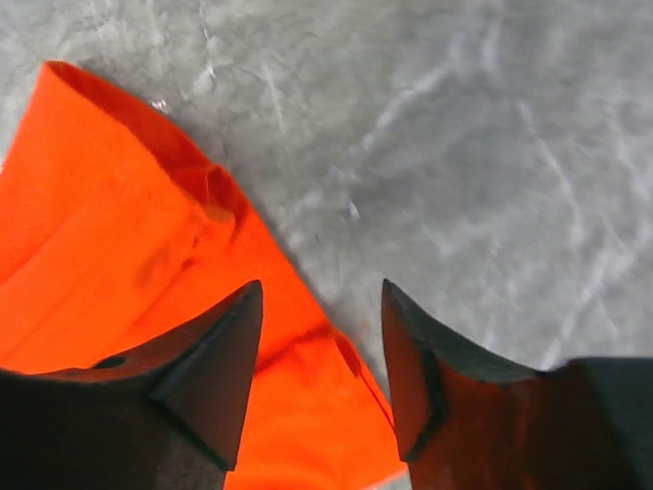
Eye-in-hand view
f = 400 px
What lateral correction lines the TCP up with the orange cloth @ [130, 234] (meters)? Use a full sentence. The lateral offset of the orange cloth @ [130, 234] from the gripper fingertips is 0.080 m to the left.
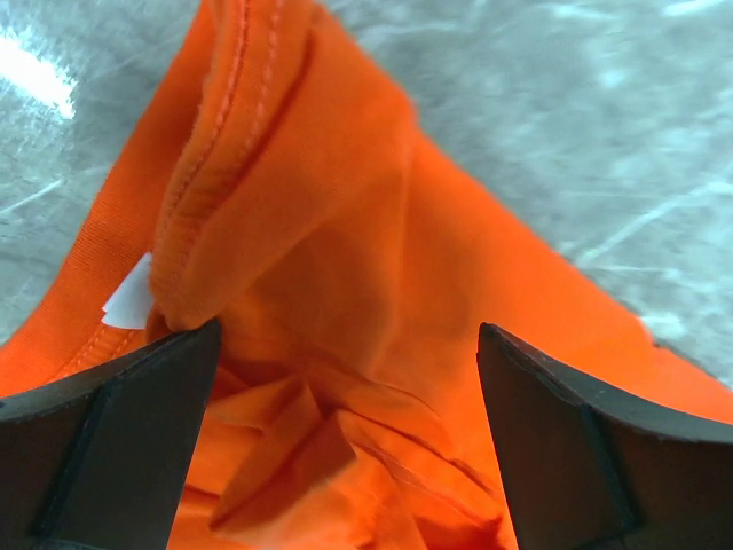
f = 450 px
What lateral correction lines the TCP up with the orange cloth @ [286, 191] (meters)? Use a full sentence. The lateral offset of the orange cloth @ [286, 191] from the gripper fingertips is 0.015 m to the left.
